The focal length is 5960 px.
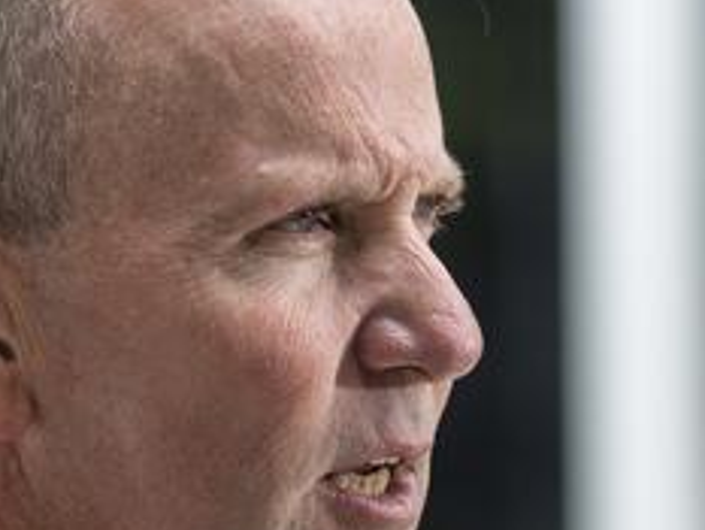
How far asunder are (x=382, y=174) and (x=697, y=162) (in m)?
7.81

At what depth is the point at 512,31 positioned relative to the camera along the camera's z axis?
390 inches

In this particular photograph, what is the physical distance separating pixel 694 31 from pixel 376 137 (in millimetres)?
7794

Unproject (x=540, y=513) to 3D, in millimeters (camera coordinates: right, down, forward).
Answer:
(316, 418, 10033)

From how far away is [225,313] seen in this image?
2.66 m

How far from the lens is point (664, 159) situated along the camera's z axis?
10424 mm

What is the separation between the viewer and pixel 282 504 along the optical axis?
2683 millimetres

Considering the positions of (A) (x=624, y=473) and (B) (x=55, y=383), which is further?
(A) (x=624, y=473)

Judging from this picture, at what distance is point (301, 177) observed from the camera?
266cm

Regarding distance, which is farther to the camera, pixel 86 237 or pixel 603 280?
pixel 603 280

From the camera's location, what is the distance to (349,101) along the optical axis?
8.83 feet

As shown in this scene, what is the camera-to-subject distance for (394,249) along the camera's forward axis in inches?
108

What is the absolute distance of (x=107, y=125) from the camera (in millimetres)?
2644

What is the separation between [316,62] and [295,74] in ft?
0.05

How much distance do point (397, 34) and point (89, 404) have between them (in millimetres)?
226

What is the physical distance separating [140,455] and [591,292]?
7.61 metres

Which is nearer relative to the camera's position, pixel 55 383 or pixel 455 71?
pixel 55 383

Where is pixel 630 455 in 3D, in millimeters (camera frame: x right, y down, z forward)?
(484, 331, 10350)

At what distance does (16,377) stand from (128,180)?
13 centimetres

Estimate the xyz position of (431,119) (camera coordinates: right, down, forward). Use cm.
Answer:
(4, -7, 278)

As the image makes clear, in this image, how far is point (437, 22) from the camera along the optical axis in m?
10.1
